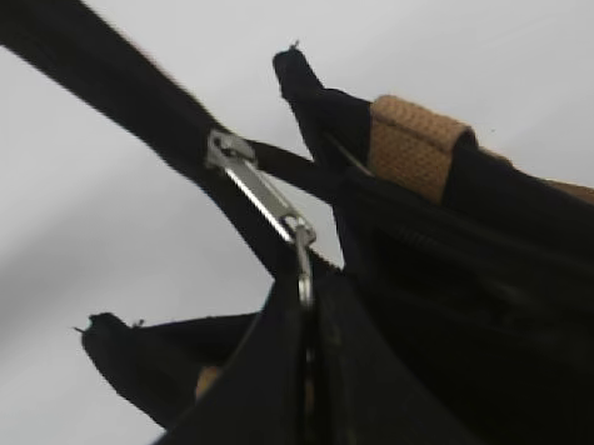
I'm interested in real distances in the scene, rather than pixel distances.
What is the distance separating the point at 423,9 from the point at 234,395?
0.354 metres

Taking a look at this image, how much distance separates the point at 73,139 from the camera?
44.9 cm

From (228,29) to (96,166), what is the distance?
0.134 meters

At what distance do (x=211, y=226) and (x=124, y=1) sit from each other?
236mm

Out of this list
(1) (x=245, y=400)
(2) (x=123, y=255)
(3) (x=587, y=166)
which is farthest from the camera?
(2) (x=123, y=255)

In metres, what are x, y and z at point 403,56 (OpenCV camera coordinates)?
(0.066, -0.102, 0.375)

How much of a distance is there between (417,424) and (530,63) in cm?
31.4

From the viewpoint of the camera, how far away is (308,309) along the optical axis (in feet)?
0.343

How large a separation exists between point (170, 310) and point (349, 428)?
0.977ft

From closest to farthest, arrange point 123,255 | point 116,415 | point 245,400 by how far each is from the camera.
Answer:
point 245,400
point 116,415
point 123,255

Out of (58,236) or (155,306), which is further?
(58,236)

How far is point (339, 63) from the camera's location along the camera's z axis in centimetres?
39.1

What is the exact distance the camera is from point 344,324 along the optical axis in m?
0.099

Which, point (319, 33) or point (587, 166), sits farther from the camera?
point (319, 33)

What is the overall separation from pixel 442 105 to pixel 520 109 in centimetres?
4.4

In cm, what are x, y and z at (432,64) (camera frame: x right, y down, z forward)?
(8.1, -9.5, 36.5)

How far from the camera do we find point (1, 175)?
46.1 cm

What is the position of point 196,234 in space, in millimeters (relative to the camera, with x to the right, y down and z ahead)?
(-61, 7, 375)

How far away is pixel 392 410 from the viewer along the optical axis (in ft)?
0.250

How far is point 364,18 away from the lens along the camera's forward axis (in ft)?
1.310

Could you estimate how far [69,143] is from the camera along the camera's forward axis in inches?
17.68

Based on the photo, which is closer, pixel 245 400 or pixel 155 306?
pixel 245 400

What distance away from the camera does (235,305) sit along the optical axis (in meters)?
0.345
